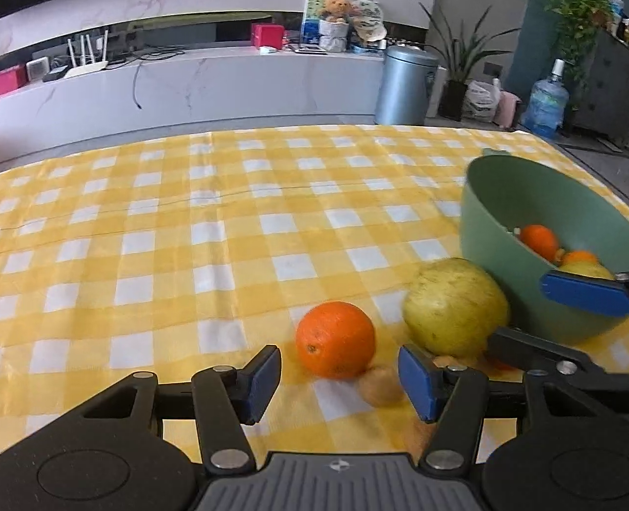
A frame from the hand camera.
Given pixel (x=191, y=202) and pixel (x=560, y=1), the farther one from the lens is pixel (x=560, y=1).
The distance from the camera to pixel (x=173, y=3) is 1.34 m.
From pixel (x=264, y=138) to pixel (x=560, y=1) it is 2.68 m.
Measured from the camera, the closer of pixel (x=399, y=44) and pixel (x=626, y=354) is pixel (x=626, y=354).
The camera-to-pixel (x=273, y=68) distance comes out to 1.50 m.
